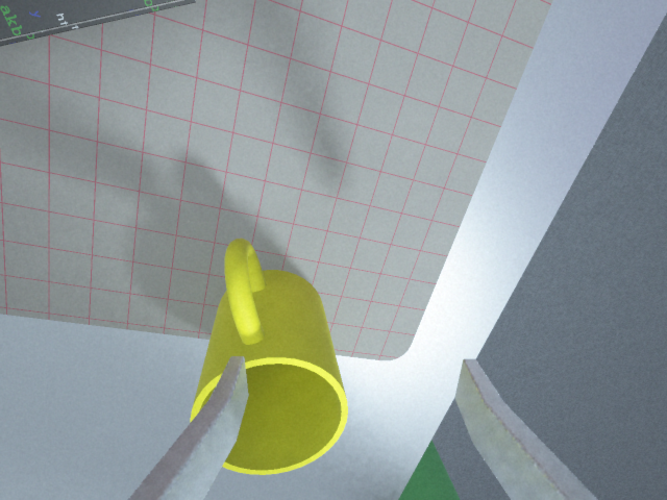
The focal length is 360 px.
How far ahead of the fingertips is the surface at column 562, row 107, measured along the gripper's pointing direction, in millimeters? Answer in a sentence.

In the pointing direction, the distance still to close between the jaws and the surface at column 562, row 107 is 119 mm.

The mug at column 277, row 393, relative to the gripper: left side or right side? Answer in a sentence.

Relative to my fingers, the mug at column 277, row 393 is on my left.

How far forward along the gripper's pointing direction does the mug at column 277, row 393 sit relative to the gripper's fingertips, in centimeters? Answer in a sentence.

Along where the gripper points, the separation between its tips and the mug at column 277, row 393 is 5.3 cm.

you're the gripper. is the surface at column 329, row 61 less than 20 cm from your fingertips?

yes

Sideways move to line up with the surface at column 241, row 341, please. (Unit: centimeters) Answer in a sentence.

The TCP must translate sideways to align with the surface at column 241, row 341, by 4.7 cm left.

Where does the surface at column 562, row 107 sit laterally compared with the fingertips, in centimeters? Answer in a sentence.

Seen from the wrist camera, the surface at column 562, row 107 is offset from the fingertips by 12.6 cm right.

